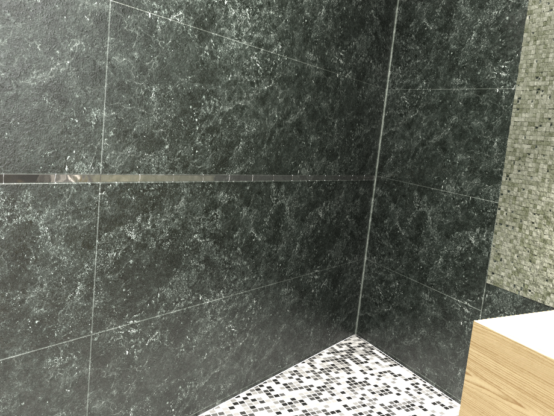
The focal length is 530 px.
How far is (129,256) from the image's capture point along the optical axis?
1.99 meters

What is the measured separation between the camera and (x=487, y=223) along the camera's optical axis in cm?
248

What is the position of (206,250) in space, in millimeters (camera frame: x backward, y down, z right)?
(-2282, 178, -287)

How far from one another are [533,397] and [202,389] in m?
1.45

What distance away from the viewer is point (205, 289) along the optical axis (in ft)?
7.59

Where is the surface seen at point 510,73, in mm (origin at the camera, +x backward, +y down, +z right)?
(-2376, -644, 1111)

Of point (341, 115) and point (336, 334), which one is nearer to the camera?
point (341, 115)

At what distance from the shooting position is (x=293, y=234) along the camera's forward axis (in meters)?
2.75

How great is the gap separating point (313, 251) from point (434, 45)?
134 centimetres

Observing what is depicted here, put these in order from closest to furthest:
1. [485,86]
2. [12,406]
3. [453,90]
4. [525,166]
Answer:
[12,406]
[525,166]
[485,86]
[453,90]

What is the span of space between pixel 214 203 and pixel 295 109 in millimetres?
660

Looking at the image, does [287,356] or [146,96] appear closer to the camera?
[146,96]

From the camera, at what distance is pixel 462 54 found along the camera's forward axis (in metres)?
2.67

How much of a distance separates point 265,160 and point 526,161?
3.96ft

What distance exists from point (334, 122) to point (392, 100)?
1.87 feet

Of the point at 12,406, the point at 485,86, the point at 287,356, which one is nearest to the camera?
the point at 12,406

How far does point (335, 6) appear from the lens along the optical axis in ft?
8.82

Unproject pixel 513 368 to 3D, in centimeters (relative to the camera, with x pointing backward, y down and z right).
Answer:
(-157, 51, 74)

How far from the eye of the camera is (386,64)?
3212mm

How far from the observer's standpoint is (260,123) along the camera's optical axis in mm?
2403

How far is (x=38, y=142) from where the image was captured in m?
1.67

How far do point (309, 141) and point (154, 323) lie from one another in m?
1.17
